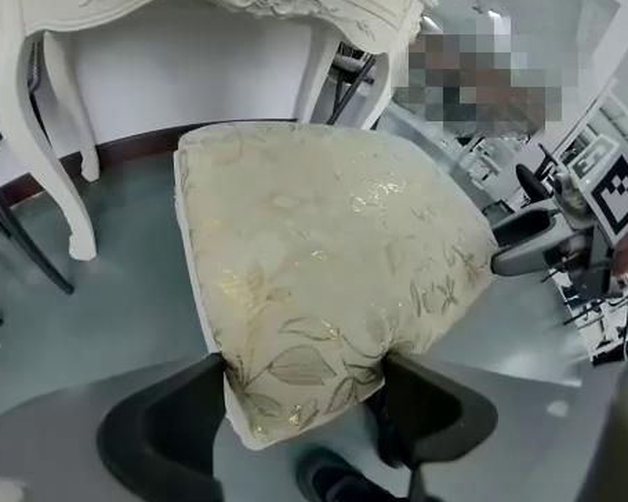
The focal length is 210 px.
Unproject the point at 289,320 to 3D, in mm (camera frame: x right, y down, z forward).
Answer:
(-10, 28, 81)

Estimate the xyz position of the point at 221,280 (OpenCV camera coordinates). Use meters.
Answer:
(-0.041, 0.013, 0.087)

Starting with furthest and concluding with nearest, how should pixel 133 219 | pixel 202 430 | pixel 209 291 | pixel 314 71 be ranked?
pixel 314 71
pixel 133 219
pixel 209 291
pixel 202 430

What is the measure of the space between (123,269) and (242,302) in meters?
0.575

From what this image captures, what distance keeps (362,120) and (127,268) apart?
0.857 metres

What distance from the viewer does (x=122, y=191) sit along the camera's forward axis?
0.545 meters

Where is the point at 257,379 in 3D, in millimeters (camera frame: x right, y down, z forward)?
(-21, 49, 70)

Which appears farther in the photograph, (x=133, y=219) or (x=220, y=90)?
(x=220, y=90)

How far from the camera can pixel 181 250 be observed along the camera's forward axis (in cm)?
50.8

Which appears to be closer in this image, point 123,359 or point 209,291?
point 209,291

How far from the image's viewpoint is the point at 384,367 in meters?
0.078

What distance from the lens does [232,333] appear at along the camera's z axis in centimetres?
7.6

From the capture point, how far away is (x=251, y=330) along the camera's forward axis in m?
0.078

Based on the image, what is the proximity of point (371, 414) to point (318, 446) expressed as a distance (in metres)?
0.152

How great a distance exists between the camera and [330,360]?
0.253 ft

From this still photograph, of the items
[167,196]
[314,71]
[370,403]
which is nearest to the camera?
[370,403]

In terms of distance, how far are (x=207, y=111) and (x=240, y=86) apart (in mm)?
167

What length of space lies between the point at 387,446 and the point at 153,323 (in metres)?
0.636

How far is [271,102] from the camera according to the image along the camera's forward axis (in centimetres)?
83.0

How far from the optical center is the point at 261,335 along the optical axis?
7.7 cm

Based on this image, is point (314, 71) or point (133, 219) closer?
point (133, 219)

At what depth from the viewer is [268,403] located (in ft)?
0.224
